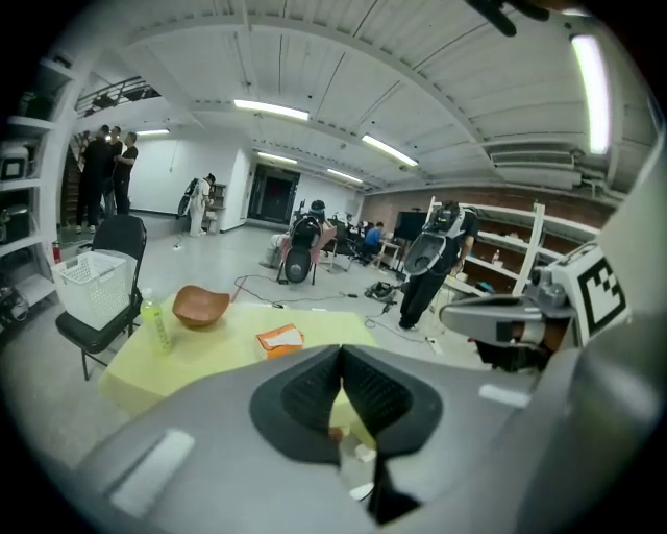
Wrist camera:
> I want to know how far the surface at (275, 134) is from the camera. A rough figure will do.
approx. 10 feet
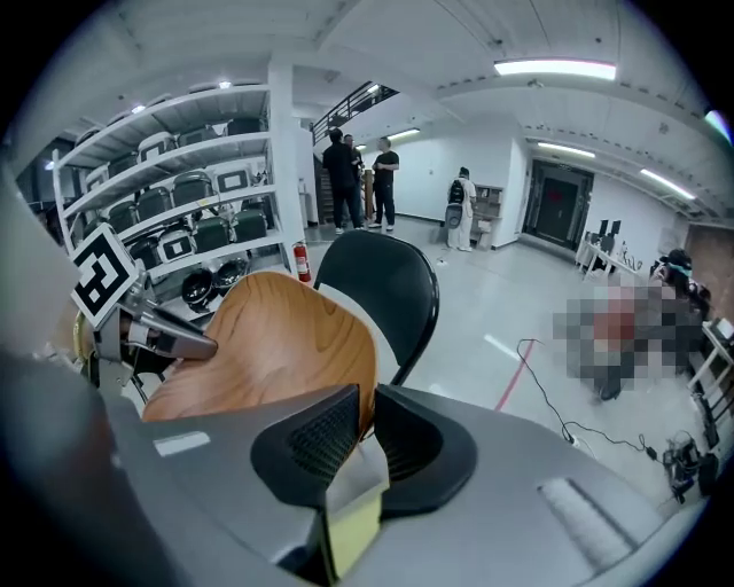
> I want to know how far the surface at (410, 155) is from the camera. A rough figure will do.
approx. 13 feet
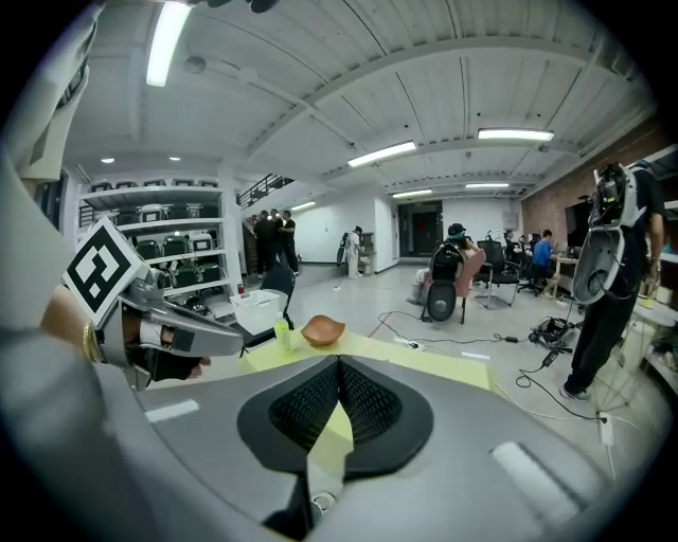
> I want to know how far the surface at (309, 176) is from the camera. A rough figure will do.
approx. 12 feet
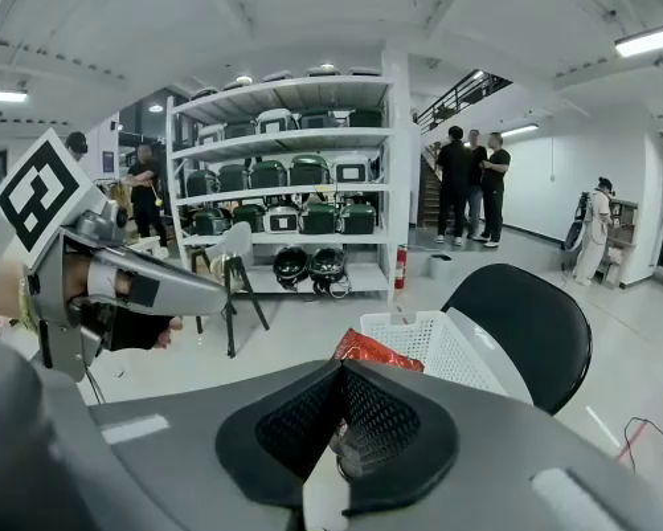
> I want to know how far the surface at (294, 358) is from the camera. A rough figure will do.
approx. 4 feet
